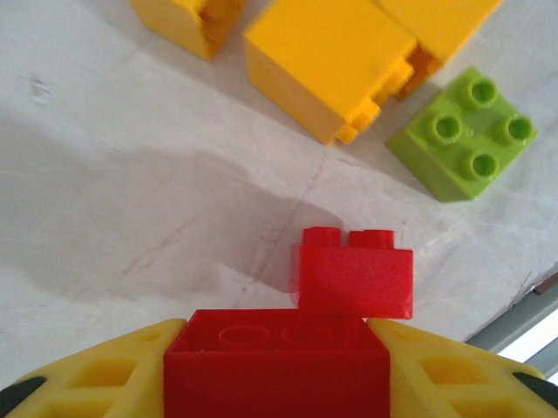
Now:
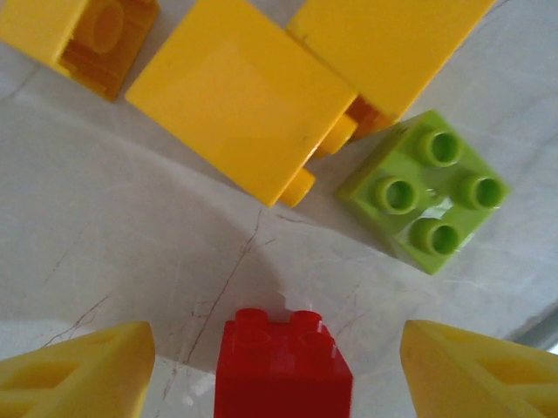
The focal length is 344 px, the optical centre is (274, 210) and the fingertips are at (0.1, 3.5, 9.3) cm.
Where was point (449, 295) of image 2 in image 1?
[484, 236]
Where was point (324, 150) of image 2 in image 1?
[387, 90]
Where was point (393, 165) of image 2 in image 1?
[441, 107]
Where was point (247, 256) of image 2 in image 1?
[311, 191]
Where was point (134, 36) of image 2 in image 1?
[232, 12]
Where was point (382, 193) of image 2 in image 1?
[433, 125]
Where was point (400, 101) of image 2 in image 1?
[449, 44]
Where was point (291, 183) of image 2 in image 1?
[361, 108]
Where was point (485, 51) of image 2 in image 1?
[511, 34]
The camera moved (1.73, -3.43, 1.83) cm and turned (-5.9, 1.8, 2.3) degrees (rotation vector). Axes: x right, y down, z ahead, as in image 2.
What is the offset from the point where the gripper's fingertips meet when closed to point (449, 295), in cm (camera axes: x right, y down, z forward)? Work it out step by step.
Match in image 1: (484, 236)
Lens distortion: small
Without the rotation = (484, 236) rotated by (5.9, -1.8, -2.3) degrees = (469, 192)
Shift in y = 192 − 295 = -103 px
Pixels from centre = 192 − 210 = -18 px
Depth = (focal length × move down − pixels from centre × move ahead) ÷ shift = (344 × (-3.43) − (-18) × 1.83) ÷ (-103) = (-1179.92 − (-32.94)) ÷ (-103) = -1146.98 ÷ (-103) = 11.1 cm
Right of the camera = (x − centre x) × depth ÷ focal length = (449 − 274) × 11.1 ÷ 344 = 5.6 cm
Down from the camera = (y − centre y) × depth ÷ focal length = (295 − 210) × 11.1 ÷ 344 = 2.7 cm
From the fingertips = (right, down, depth) − fingertips = (5.6, 2.7, 11.1) − (0.1, 3.5, 9.3) = (5.5, -0.8, 1.8) cm
If I closed now, would that point be between the fingertips? no
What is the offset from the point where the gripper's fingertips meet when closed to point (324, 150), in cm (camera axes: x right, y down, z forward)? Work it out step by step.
Match in image 1: (387, 90)
Lens distortion: small
Without the rotation = (387, 90) rotated by (5.9, -1.8, -2.3) degrees = (374, 46)
Shift in y = 46 − 150 = -104 px
Pixels from centre = 46 − 210 = -164 px
Depth = (focal length × move down − pixels from centre × move ahead) ÷ shift = (344 × (-3.43) − (-164) × 1.83) ÷ (-104) = (-1179.92 − (-300.12)) ÷ (-104) = -879.8 ÷ (-104) = 8.5 cm
Right of the camera = (x − centre x) × depth ÷ focal length = (324 − 274) × 8.5 ÷ 344 = 1.2 cm
Down from the camera = (y − centre y) × depth ÷ focal length = (150 − 210) × 8.5 ÷ 344 = -1.5 cm
From the fingertips = (right, down, depth) − fingertips = (1.2, -1.5, 8.5) − (0.1, 3.5, 9.3) = (1.1, -5.0, -0.8) cm
If I closed now, would that point be between the fingertips? no
